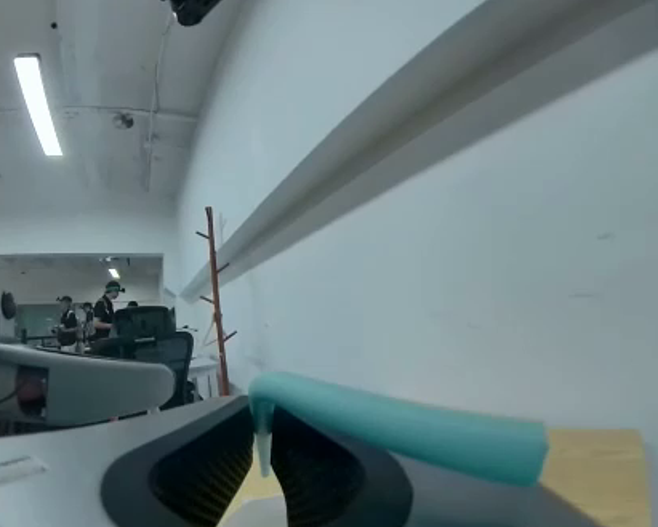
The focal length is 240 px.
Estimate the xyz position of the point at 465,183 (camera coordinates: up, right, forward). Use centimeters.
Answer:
(17.5, 30.5, 52.0)

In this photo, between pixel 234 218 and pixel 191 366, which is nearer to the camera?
pixel 234 218

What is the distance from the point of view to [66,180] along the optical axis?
78.99 inches

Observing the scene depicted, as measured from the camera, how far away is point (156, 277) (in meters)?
4.08

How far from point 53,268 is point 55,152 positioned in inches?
135.83

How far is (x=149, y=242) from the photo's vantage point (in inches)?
103.64

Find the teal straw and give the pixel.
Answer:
(405, 434)

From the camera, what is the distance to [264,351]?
1.18 m

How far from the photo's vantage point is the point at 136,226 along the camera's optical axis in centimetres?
256.3

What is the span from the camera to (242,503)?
44.9 cm

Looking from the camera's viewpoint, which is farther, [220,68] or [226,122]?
[220,68]

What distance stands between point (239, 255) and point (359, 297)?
3.160 ft

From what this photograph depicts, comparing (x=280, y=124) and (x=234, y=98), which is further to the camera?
(x=234, y=98)

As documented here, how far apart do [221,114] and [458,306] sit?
162.7 cm

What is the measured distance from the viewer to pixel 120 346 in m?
0.78

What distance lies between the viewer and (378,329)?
0.69 m

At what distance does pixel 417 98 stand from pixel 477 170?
0.22 metres

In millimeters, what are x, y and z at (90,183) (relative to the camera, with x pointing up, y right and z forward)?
(1184, -3119, 2186)
